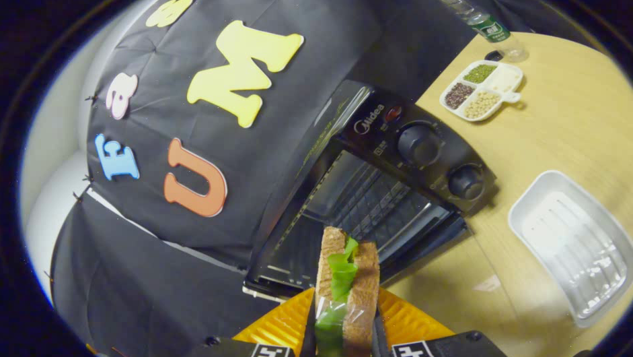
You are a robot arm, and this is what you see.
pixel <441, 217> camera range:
21.9 cm.
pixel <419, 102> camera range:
46.1 cm.
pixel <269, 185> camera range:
74.2 cm.
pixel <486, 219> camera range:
19.5 cm.
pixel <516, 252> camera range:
13.7 cm.
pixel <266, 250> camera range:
25.4 cm.
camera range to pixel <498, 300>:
12.4 cm.
